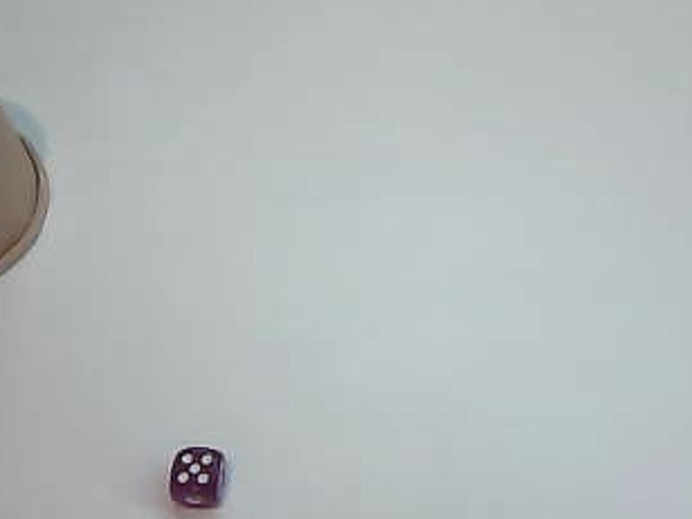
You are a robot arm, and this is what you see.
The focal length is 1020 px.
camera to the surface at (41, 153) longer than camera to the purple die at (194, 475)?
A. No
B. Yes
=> B
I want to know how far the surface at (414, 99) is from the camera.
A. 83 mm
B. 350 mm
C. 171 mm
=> B
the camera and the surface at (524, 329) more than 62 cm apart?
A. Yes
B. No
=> B
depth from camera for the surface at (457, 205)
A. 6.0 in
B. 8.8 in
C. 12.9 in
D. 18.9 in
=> C
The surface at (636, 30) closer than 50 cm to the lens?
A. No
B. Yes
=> B
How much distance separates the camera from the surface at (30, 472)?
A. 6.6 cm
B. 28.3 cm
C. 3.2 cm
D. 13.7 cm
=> B
